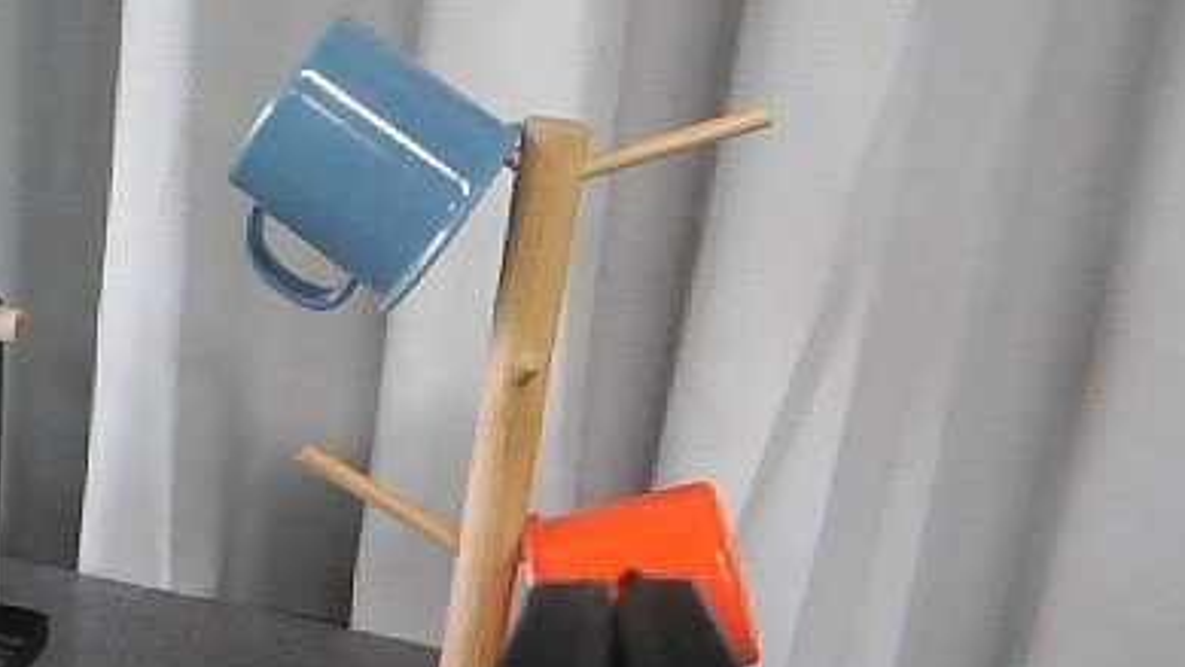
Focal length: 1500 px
Hey, how wide's the cup @ (364, 156)?
A: 3 cm B: 7 cm C: 2 cm
B

